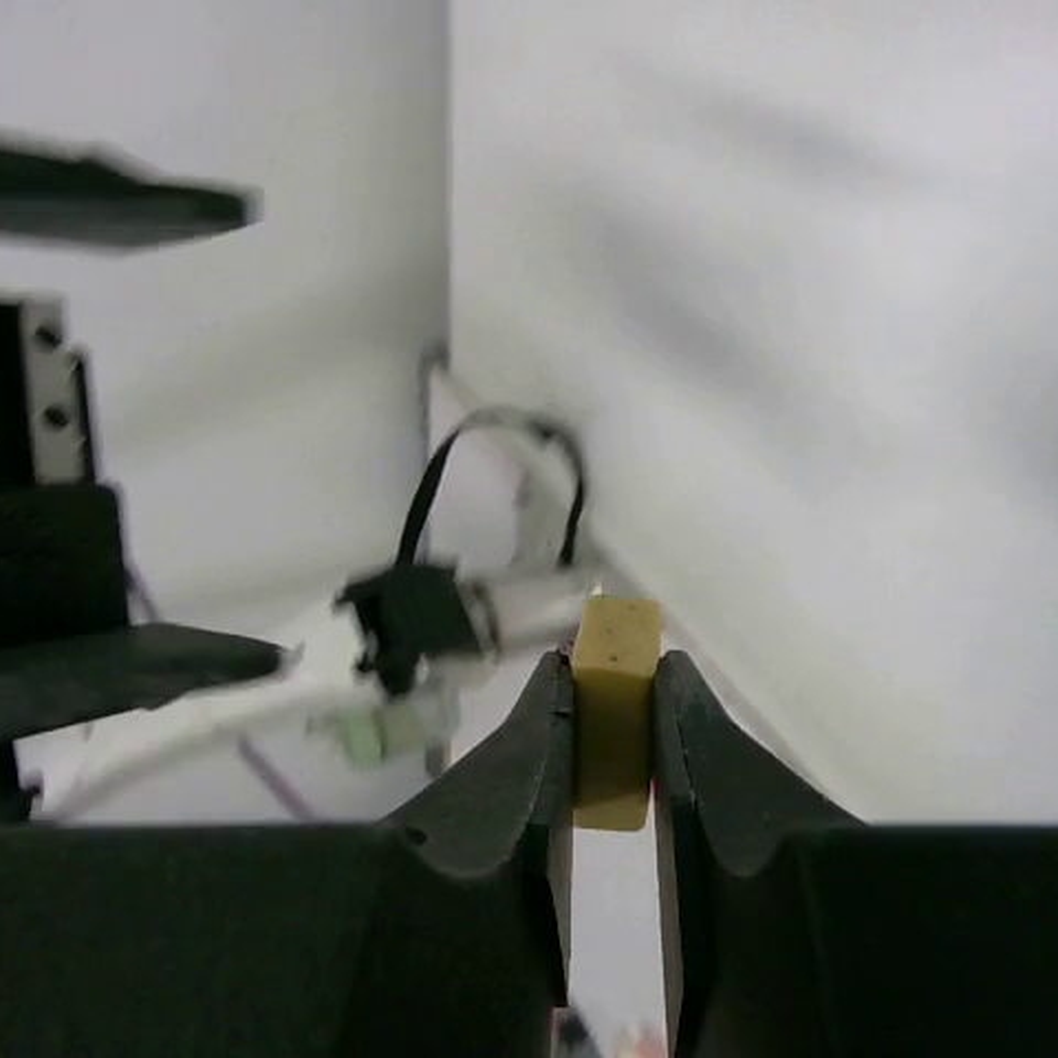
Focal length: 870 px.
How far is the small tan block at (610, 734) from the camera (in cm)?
13.6
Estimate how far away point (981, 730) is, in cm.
34.8
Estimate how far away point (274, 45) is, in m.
0.65
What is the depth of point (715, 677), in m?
0.51
